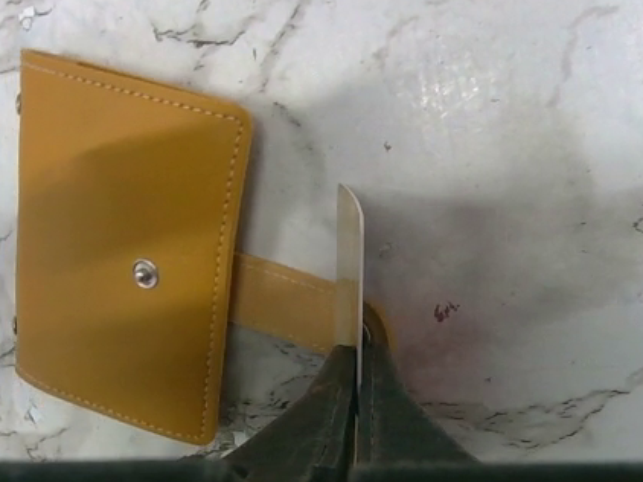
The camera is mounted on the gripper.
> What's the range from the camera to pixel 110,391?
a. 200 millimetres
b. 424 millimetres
a
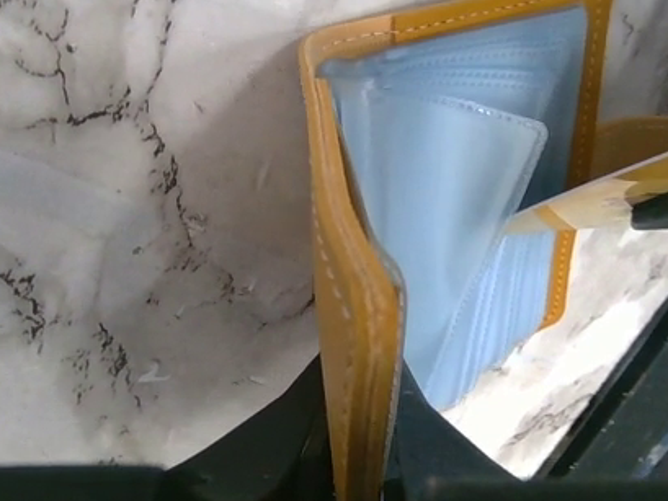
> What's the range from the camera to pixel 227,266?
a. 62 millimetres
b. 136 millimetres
b
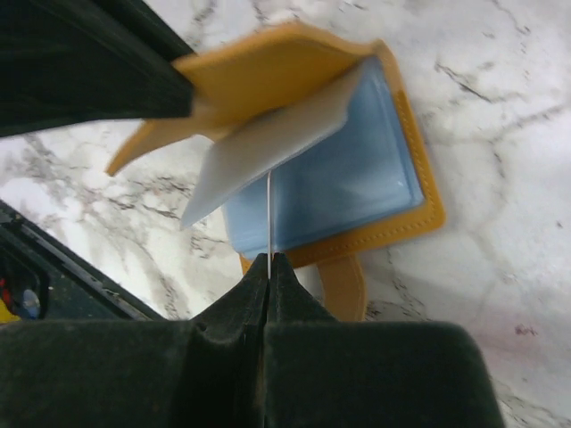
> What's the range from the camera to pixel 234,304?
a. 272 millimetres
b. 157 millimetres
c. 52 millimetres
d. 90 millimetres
d
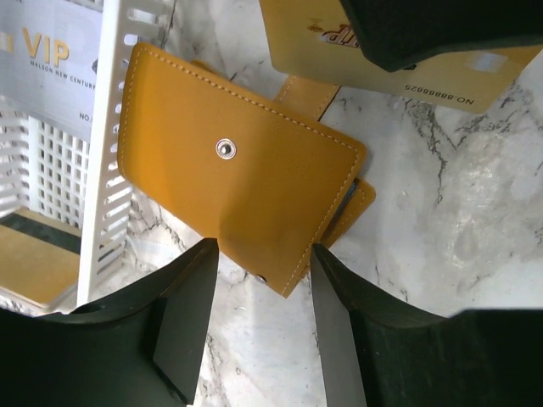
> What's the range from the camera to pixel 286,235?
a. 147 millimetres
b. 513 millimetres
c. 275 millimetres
a
